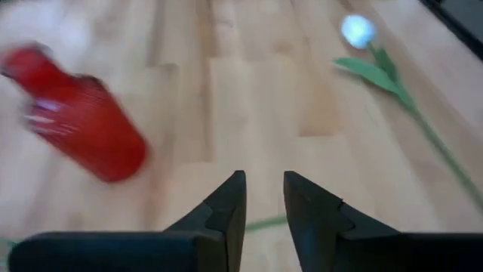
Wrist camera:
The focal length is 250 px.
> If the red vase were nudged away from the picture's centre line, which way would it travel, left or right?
Left.
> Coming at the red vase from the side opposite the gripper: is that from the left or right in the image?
Left.
